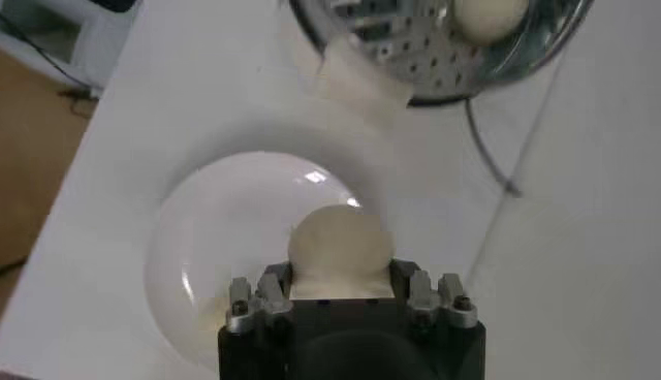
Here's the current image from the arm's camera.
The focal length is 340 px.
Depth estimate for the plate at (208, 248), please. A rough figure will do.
47 centimeters
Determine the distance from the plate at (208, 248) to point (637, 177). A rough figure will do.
73 centimeters
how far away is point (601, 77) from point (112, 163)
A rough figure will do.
77 centimeters
